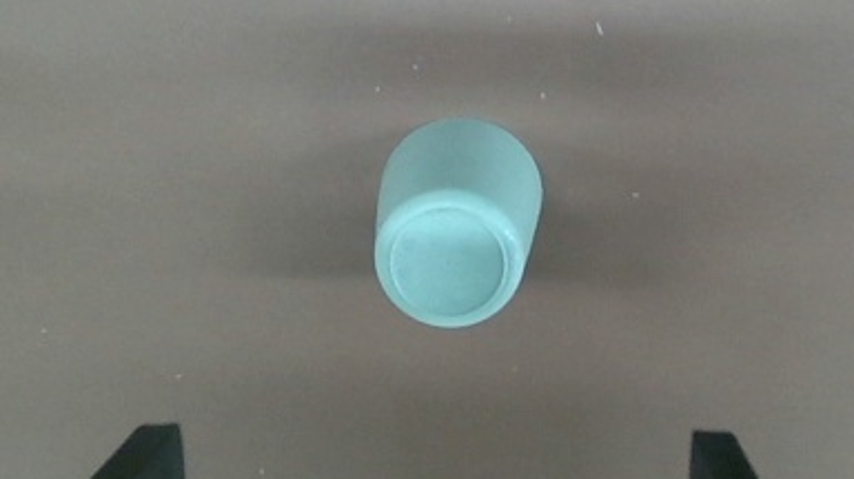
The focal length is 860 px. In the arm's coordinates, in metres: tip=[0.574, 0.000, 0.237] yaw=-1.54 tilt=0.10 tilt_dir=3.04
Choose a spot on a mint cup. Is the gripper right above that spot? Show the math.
Mint cup: pixel (455, 222)
Going straight down, the gripper lands at: (474, 207)
Gap right in the image ≈ -0.007 m
Gap up in the image ≈ -0.006 m
Image right, in the arm's axes = (cos(yaw), sin(yaw)) = (cos(-1.54), sin(-1.54)) = (0.031, -1.000)
Image up, in the arm's axes = (-sin(yaw), cos(yaw)) = (1.000, 0.031)
Move = gap right * image right + gap up * image up = -0.007 * (0.031, -1.000) + (-0.006) * (1.000, 0.031) = (-0.006, 0.007) m
Goal = tip + move = (0.574, 0.000) + (-0.006, 0.007) = (0.568, 0.007) m
Distance to move = sqrt((-0.006)^2 + 0.007^2) = 0.009 m
Lined up (within 0.02 m)? 0.009 < 0.02, so yes
